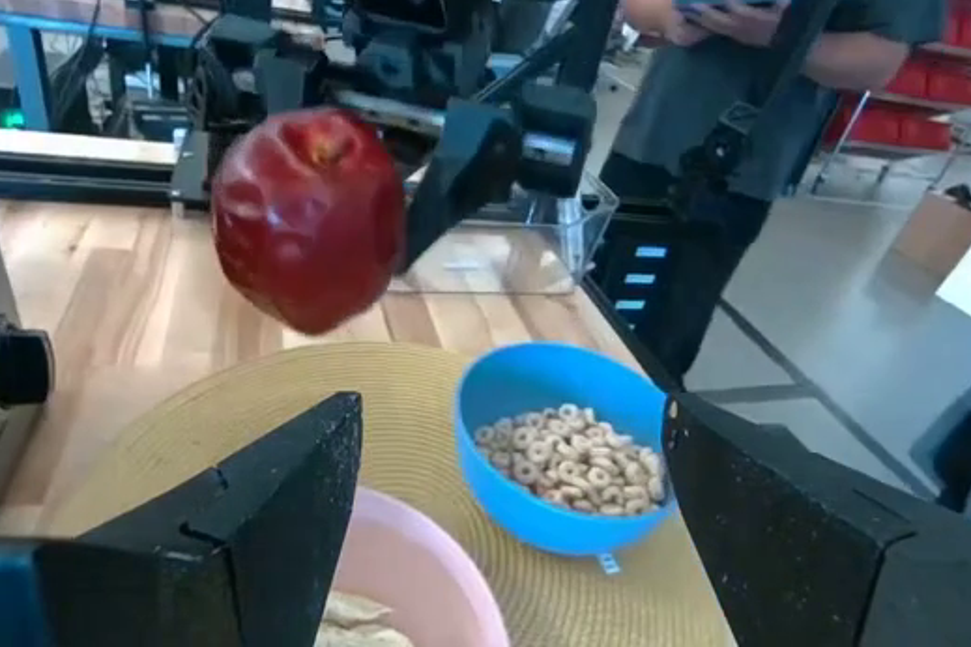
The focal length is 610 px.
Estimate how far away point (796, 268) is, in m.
3.331
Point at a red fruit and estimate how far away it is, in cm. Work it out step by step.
Location: (305, 182)
Endpoints: (307, 111), (307, 331)
Span in the image = 331 - 111 = 220 px
Physical span ≈ 8.0 cm
Depth = focal length × physical span / span in the image = 610 × 8.0 / 220 = 22.2 cm
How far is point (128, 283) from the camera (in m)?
0.523
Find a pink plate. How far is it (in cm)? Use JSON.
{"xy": [406, 565], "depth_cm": 33.3}
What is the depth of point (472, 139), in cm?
25.2
